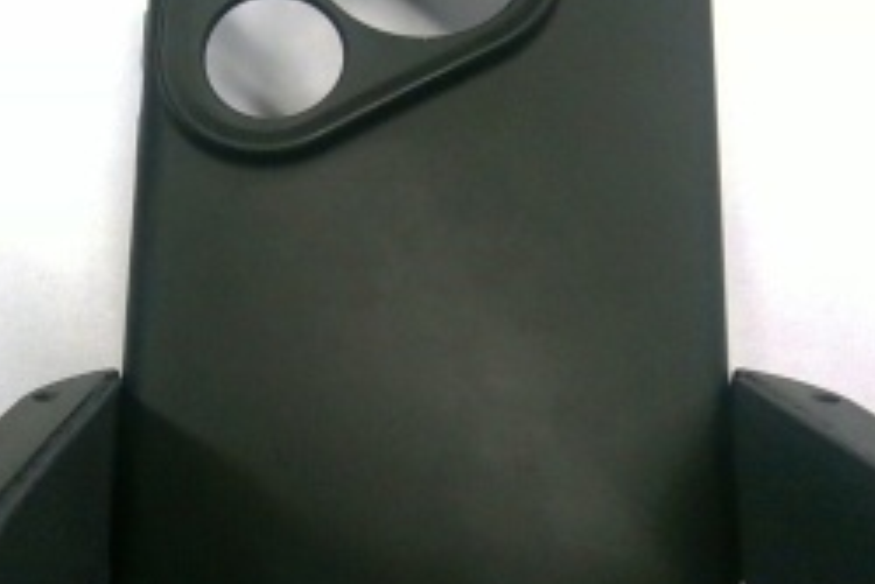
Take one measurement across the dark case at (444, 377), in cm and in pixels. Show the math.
Physical size ≈ 6.6 cm
Edge pixels: (127, 377), (726, 377)
Apparent size = 726 - 127 = 599 px
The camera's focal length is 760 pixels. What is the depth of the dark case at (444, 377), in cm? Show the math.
Depth = focal length · physical size / apparent size = 760 · 6.6 / 599 = 8.4 cm
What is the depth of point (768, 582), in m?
0.08
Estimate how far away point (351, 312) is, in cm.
8.2
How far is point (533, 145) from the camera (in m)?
0.09
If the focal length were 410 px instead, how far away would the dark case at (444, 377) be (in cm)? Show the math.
Depth = focal length · physical size / apparent size = 410 · 6.6 / 599 = 4.5 cm
